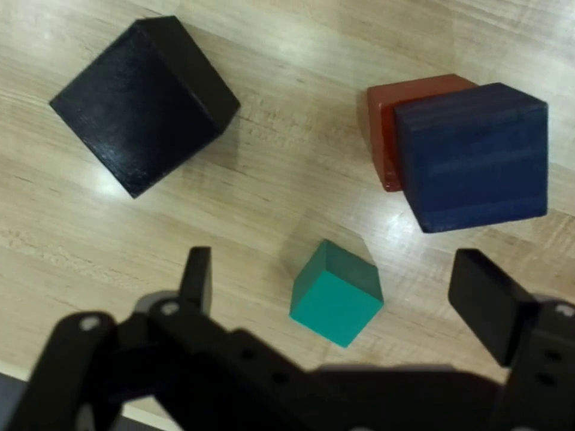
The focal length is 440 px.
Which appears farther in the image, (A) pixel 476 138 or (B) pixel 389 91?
(B) pixel 389 91

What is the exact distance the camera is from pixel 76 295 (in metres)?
0.352

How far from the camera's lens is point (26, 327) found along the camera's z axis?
371mm

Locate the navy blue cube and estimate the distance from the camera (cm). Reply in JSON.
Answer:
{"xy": [476, 158], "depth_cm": 18.7}

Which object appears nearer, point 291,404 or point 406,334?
point 291,404

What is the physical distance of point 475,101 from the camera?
0.200m

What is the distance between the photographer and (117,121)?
0.708ft

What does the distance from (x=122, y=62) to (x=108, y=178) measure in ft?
0.402

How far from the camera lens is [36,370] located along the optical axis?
0.086 metres

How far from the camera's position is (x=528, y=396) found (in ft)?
0.267

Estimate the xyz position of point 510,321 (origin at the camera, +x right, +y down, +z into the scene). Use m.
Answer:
(0.063, 0.030, 0.131)

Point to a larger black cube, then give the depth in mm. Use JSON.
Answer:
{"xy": [138, 113], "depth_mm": 214}

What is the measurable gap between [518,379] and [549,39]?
0.770 feet

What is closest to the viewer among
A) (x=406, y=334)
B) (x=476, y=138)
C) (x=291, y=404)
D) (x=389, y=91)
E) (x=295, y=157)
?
(x=291, y=404)

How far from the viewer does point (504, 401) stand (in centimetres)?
7.9

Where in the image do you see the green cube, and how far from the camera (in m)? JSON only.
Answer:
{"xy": [335, 307], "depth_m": 0.283}

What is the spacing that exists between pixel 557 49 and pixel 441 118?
0.406 feet

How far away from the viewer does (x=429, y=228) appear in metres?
0.202

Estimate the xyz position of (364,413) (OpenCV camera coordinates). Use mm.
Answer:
(13, 33, 74)
